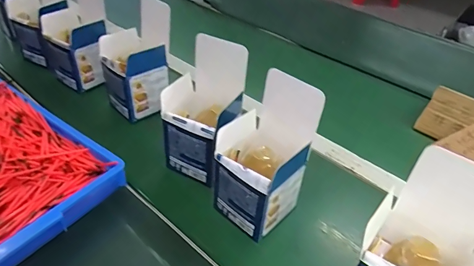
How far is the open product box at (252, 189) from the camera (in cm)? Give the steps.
Endpoints: (284, 72), (239, 227)
True span: about 19.7 cm
Apparent span = sqrt((284 - 239)^2 + (227 - 72)^2) = 161 px
Focal length: about 360 px
Depth = focal length * true span / apparent span = 360 * 19.7 / 161 = 44.0 cm
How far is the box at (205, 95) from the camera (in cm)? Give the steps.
Endpoints: (227, 40), (172, 170)
True span: about 19.7 cm
Apparent span = sqrt((227 - 172)^2 + (170 - 40)^2) = 141 px
Depth = focal length * true span / apparent span = 360 * 19.7 / 141 = 50.3 cm
